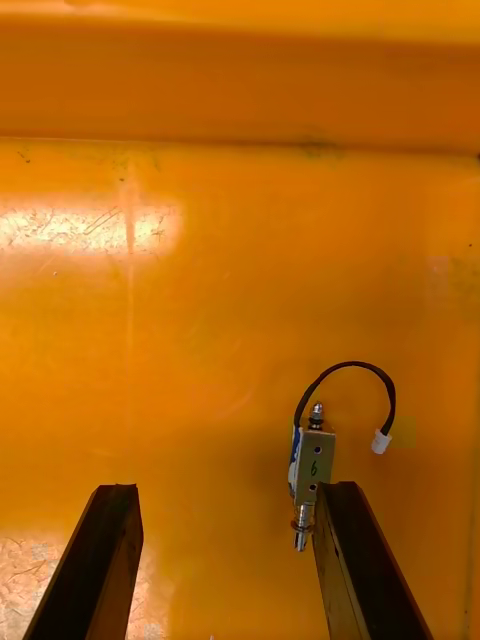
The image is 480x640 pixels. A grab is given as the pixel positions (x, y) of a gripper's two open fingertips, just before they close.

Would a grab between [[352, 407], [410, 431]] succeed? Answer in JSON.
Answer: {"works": true}

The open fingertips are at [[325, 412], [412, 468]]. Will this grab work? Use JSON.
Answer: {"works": false, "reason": "blocked"}

